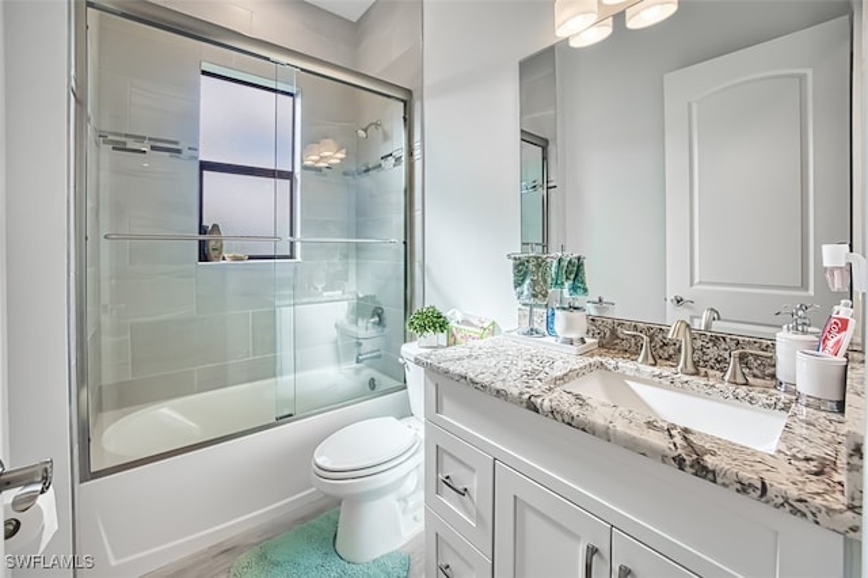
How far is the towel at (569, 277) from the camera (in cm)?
135.4
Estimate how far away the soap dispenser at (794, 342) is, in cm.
89.3
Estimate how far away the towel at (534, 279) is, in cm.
143.6
